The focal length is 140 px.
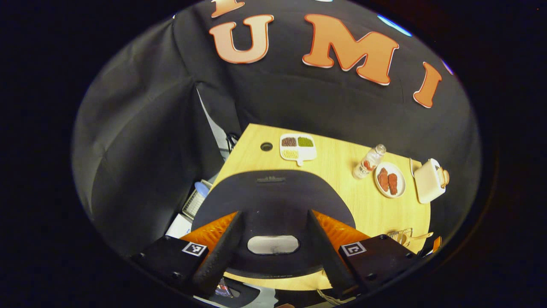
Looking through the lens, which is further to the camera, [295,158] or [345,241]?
[295,158]

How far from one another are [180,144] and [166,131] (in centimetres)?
17.8

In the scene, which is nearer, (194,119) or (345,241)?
(345,241)

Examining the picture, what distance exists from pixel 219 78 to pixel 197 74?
155 millimetres

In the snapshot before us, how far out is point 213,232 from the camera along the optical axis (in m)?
0.095

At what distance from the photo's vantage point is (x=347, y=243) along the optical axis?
0.071 meters

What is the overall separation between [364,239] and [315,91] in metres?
0.604

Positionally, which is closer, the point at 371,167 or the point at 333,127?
the point at 371,167

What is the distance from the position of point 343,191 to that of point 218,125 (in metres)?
1.009

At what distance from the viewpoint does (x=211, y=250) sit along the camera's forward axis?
2.62 inches

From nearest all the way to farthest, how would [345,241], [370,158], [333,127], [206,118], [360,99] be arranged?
[345,241], [370,158], [360,99], [333,127], [206,118]

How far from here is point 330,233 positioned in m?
0.093

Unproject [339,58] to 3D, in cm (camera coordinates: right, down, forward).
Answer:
(24.5, -40.3, 33.9)

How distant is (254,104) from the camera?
28.18 inches

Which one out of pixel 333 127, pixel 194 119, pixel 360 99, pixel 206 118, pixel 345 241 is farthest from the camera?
pixel 206 118

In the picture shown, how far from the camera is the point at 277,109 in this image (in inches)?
27.17

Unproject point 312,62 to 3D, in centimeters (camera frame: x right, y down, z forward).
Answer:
(14.9, -40.5, 40.0)

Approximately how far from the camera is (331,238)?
86 millimetres

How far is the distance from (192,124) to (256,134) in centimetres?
50.3

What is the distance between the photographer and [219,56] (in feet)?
1.610

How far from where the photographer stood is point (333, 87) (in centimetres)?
46.9

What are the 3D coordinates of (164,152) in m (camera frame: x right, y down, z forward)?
(-0.644, -0.010, 0.618)

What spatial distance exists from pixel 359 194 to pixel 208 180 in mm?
1266
